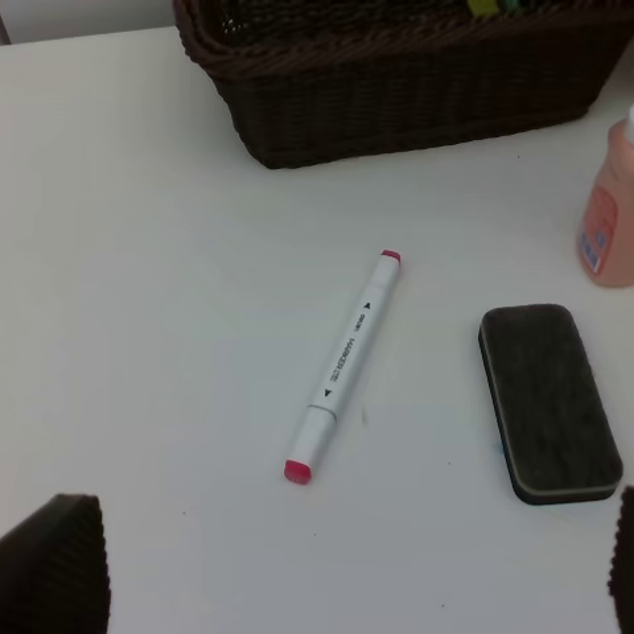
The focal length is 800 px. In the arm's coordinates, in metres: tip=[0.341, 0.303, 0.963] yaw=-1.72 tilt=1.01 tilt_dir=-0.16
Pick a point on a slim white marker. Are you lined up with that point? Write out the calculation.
Slim white marker: at (344, 363)
Where the gripper would land if it went straight down: below the image
Error right in the image ≈ 0.007 m
Error up in the image ≈ 0.192 m
Image right, in the arm's axes = (cos(yaw), sin(yaw)) = (cos(-1.72), sin(-1.72)) = (-0.149, -0.989)
Image up, in the arm's axes = (-sin(yaw), cos(yaw)) = (0.989, -0.149)
Move = error right · image right + error up · image up = 0.007 · (-0.149, -0.989) + 0.192 · (0.989, -0.149) = (0.189, -0.036) m
Goal = tip + move = (0.341, 0.303) + (0.189, -0.036) = (0.530, 0.267) m
Distance to move = √(0.189² + (-0.036)²) = 0.192 m
Lined up (within 0.02 m)? 0.192 ≥ 0.02, so no
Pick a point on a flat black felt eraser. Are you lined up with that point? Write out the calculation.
Flat black felt eraser: at (551, 403)
Where the gripper would land if it went straight down: below the image
Error right in the image ≈ 0.116 m
Error up in the image ≈ 0.160 m
Image right, in the arm's axes = (cos(yaw), sin(yaw)) = (cos(-1.72), sin(-1.72)) = (-0.149, -0.989)
Image up, in the arm's axes = (-sin(yaw), cos(yaw)) = (0.989, -0.149)
Move = error right · image right + error up · image up = 0.116 · (-0.149, -0.989) + 0.160 · (0.989, -0.149) = (0.141, -0.139) m
Goal = tip + move = (0.341, 0.303) + (0.141, -0.139) = (0.482, 0.164) m
Distance to move = √(0.141² + (-0.139)²) = 0.198 m
Lined up (within 0.02 m)? 0.198 ≥ 0.02, so no
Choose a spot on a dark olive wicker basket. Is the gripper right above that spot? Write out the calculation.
Dark olive wicker basket: at (433, 93)
Where the gripper would land if it went straight down: below the image
Error right in the image ≈ 0.065 m
Error up in the image ≈ 0.368 m
Image right, in the arm's axes = (cos(yaw), sin(yaw)) = (cos(-1.72), sin(-1.72)) = (-0.149, -0.989)
Image up, in the arm's axes = (-sin(yaw), cos(yaw)) = (0.989, -0.149)
Move = error right · image right + error up · image up = 0.065 · (-0.149, -0.989) + 0.368 · (0.989, -0.149) = (0.354, -0.119) m
Goal = tip + move = (0.341, 0.303) + (0.354, -0.119) = (0.695, 0.184) m
Distance to move = √(0.354² + (-0.119)²) = 0.373 m
Lined up (within 0.02 m)? 0.373 ≥ 0.02, so no
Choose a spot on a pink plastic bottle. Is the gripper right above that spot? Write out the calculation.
Pink plastic bottle: at (630, 198)
Where the gripper would land if it went straight down: below the image
Error right in the image ≈ 0.158 m
Error up in the image ≈ 0.252 m
Image right, in the arm's axes = (cos(yaw), sin(yaw)) = (cos(-1.72), sin(-1.72)) = (-0.149, -0.989)
Image up, in the arm's axes = (-sin(yaw), cos(yaw)) = (0.989, -0.149)
Move = error right · image right + error up · image up = 0.158 · (-0.149, -0.989) + 0.252 · (0.989, -0.149) = (0.226, -0.194) m
Goal = tip + move = (0.341, 0.303) + (0.226, -0.194) = (0.567, 0.109) m
Distance to move = √(0.226² + (-0.194)²) = 0.298 m
Lined up (within 0.02 m)? 0.298 ≥ 0.02, so no
